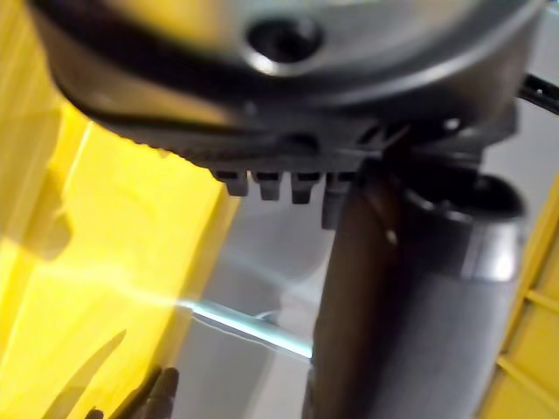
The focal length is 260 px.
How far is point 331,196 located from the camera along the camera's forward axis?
0.101 meters

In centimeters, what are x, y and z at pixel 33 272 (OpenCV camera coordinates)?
(-11.6, 2.2, 11.7)

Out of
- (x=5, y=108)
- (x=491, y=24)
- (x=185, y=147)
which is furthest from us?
(x=5, y=108)

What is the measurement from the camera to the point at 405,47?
0.043 metres

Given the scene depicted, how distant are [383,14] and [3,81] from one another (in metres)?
0.115

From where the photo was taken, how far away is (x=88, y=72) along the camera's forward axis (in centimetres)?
4.6

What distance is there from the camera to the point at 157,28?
41 millimetres

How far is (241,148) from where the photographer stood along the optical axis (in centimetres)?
6.1

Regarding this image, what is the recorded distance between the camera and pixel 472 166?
54mm

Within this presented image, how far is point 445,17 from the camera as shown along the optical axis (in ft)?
0.133

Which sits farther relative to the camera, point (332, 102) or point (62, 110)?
point (62, 110)

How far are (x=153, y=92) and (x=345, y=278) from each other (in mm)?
55

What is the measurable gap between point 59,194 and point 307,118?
124 mm

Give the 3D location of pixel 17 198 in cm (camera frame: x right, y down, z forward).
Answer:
(-10.3, -0.9, 9.8)

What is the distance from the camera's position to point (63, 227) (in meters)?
0.126

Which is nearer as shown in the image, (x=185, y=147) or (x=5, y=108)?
(x=185, y=147)

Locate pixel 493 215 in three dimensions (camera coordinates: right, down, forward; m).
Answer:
(0.035, -0.001, 0.045)

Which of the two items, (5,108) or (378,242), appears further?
(5,108)

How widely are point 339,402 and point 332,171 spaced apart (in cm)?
6.0

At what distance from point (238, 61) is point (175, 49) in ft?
0.034

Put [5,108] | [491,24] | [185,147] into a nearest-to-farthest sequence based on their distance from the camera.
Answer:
1. [491,24]
2. [185,147]
3. [5,108]

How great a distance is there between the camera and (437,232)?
1.79 inches

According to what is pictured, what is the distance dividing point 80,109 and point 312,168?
2.12 inches
